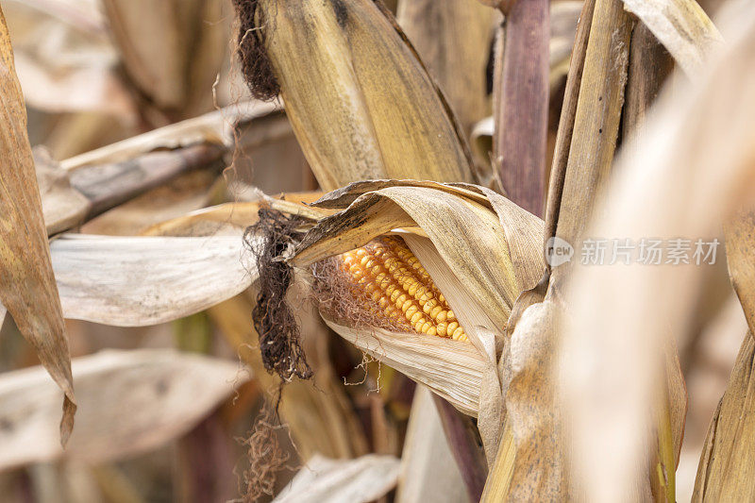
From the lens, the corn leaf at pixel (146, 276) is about 47.5cm away.
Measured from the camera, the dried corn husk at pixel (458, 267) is 35.3cm away.
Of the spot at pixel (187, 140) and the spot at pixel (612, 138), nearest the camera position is the spot at pixel (612, 138).
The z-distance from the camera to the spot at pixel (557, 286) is 31.3cm.
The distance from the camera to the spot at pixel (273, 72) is 45.0cm.
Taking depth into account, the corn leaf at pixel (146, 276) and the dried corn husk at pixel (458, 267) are 19.0cm apart.
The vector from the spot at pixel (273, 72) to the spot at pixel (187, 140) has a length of 17.8cm.
